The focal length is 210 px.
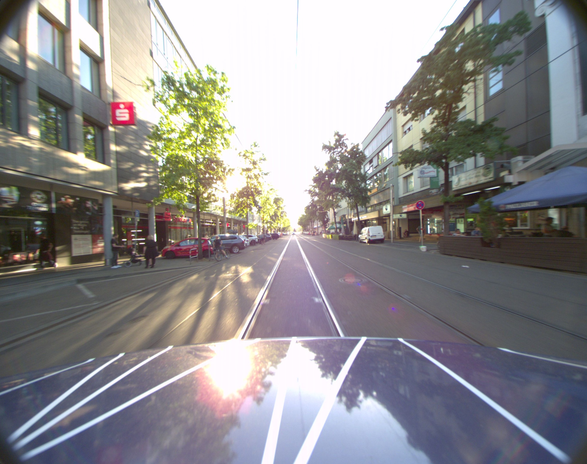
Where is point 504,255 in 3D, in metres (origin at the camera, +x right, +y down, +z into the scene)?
(7.84, 0.81, 7.70)

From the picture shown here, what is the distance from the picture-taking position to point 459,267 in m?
8.03

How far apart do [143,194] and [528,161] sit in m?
22.1

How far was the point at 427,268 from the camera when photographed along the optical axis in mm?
8223

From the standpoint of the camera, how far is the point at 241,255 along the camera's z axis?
55.8 feet

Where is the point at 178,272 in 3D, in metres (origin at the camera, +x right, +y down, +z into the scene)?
(-5.55, 1.84, 9.87)

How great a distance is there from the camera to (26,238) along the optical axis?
36.3ft

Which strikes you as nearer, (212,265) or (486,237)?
(486,237)

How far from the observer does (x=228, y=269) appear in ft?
33.3

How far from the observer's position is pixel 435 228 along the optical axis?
755 inches

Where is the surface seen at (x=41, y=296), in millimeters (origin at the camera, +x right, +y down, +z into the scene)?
(-7744, 1892, 6297)

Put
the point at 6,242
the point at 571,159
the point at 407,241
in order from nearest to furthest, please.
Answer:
the point at 571,159 → the point at 6,242 → the point at 407,241

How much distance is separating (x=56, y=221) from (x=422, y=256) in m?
20.2

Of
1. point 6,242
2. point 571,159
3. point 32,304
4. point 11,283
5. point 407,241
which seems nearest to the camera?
point 32,304

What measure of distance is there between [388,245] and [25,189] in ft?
75.0

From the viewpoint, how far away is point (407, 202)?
19.8 metres

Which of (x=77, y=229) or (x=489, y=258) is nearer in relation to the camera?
(x=489, y=258)

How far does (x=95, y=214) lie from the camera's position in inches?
417

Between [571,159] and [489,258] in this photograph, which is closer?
[489,258]

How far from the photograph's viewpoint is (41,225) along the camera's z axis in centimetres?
1105

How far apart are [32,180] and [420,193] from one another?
26.6 meters

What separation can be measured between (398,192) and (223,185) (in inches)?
832

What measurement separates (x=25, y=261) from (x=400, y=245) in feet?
78.6
